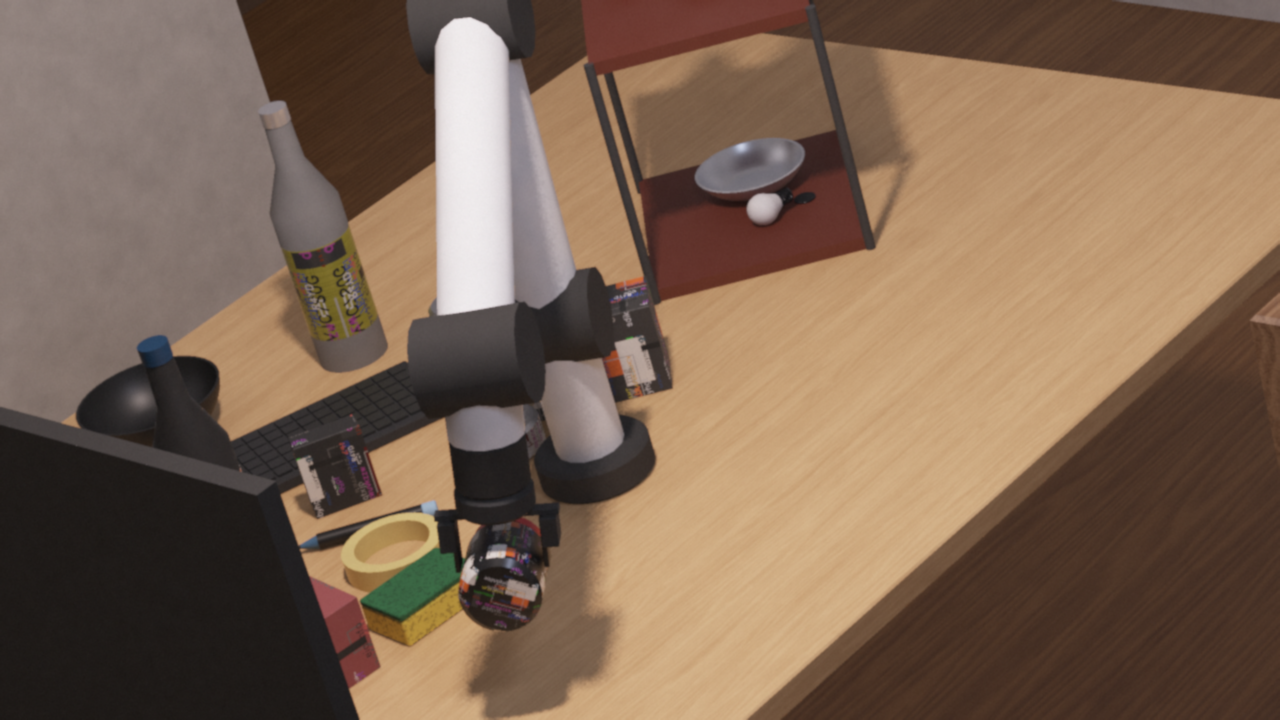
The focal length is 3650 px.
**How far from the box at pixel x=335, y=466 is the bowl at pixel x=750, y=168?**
0.7 m

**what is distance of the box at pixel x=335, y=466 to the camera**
3.6 m

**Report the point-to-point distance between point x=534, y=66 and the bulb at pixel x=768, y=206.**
3.0 m

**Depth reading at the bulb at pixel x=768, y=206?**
3.9 m

